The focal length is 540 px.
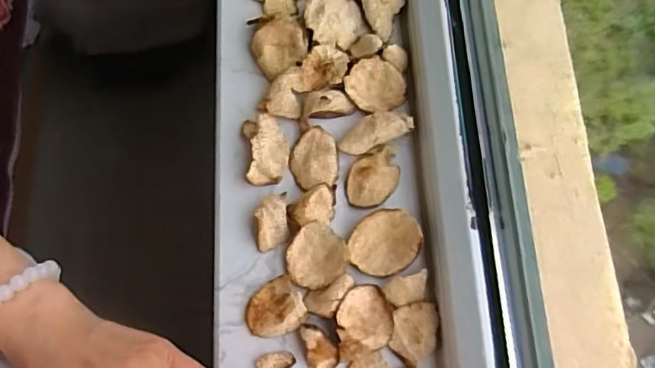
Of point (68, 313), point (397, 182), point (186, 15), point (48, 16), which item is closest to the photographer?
point (68, 313)

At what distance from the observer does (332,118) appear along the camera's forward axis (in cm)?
43.0

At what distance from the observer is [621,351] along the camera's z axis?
1.453ft

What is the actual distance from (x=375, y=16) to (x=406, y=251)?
0.648 ft

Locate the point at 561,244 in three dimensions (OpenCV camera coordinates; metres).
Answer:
(0.186, 0.050, 0.454)

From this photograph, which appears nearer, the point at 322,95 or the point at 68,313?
the point at 68,313

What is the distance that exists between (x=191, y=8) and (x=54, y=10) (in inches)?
11.05

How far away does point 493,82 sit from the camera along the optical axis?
42.7 centimetres

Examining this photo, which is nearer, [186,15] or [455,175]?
[455,175]

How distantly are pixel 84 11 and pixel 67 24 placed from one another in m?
0.05

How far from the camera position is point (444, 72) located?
1.376 feet

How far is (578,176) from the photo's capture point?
491 millimetres

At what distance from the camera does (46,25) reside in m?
1.06

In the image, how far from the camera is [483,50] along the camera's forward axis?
0.43 metres

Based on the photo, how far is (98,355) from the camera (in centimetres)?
30.5

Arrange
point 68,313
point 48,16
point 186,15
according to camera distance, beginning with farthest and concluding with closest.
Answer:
point 186,15 → point 48,16 → point 68,313

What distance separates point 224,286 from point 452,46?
0.810 feet

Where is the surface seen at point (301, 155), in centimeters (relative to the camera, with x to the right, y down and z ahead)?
(-2.0, -2.1, 41.0)

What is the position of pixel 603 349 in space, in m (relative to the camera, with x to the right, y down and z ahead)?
(0.212, 0.129, 0.435)

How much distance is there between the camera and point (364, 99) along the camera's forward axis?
1.439 feet

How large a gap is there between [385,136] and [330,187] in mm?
59

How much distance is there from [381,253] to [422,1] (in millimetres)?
206

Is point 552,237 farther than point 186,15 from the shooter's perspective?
No
